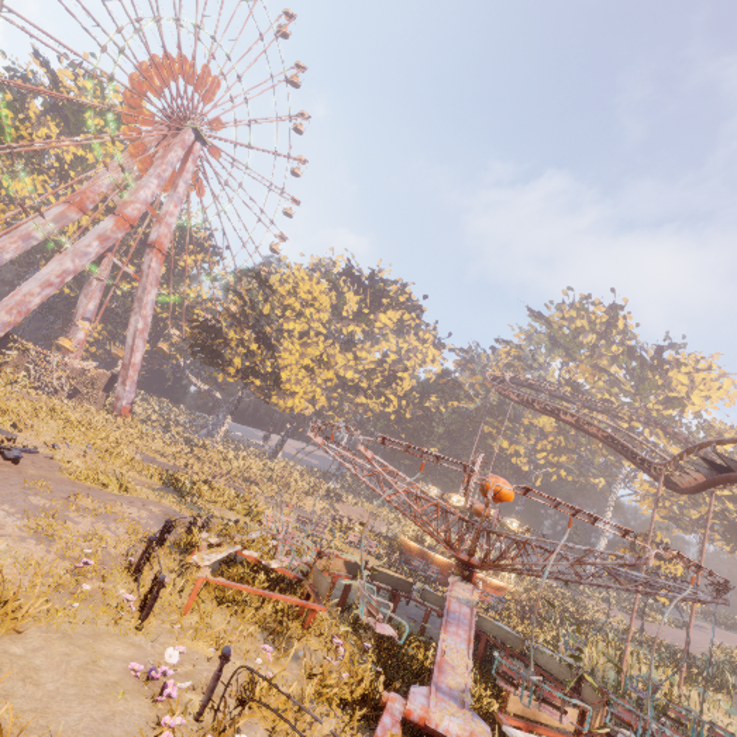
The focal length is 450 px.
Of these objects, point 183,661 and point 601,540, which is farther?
point 601,540

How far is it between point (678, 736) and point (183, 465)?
33.8 m

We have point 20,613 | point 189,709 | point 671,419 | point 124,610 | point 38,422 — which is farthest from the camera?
point 671,419

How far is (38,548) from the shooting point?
786cm

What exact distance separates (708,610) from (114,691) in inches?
2699

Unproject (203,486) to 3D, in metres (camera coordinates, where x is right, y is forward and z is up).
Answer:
(-7.89, 21.99, -5.61)

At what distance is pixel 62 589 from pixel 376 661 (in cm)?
609

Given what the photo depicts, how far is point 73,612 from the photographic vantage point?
6449 millimetres

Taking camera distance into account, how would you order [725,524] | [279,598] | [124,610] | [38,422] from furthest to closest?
[725,524]
[38,422]
[279,598]
[124,610]

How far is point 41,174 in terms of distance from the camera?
54734mm

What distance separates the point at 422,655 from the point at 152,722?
689 centimetres

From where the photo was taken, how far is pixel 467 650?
843cm

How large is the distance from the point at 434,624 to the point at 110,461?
14501mm

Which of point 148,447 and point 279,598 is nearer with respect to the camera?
point 279,598

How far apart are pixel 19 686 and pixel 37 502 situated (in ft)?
22.0

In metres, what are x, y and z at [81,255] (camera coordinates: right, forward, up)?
(-21.70, 33.93, 8.62)

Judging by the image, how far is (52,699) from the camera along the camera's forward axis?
4.71 meters

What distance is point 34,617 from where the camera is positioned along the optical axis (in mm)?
5618

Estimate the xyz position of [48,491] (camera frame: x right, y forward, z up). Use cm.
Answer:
(-776, 1117, -294)

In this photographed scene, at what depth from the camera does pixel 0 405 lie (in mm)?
19968

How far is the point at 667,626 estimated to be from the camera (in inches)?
1613

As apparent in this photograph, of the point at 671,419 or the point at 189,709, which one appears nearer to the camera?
the point at 189,709

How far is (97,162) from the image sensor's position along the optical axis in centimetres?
6290
